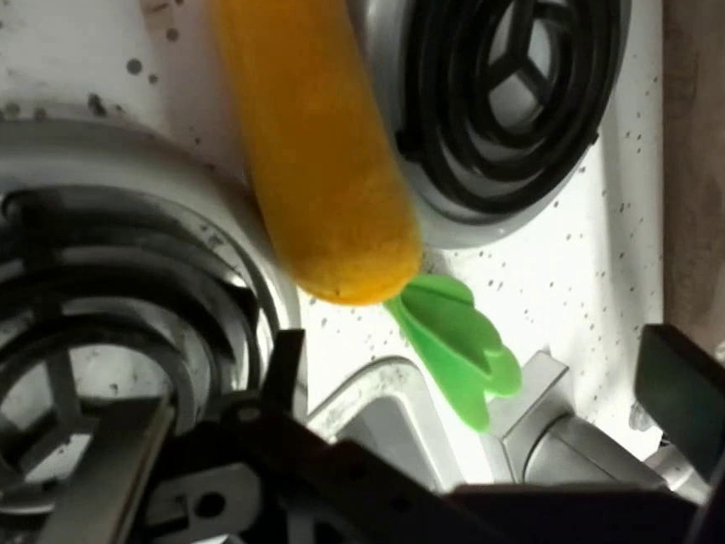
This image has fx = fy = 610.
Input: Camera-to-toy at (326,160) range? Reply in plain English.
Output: Depth: 143 mm.
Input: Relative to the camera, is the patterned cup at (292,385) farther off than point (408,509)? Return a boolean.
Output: The camera can't see the patterned cup from here.
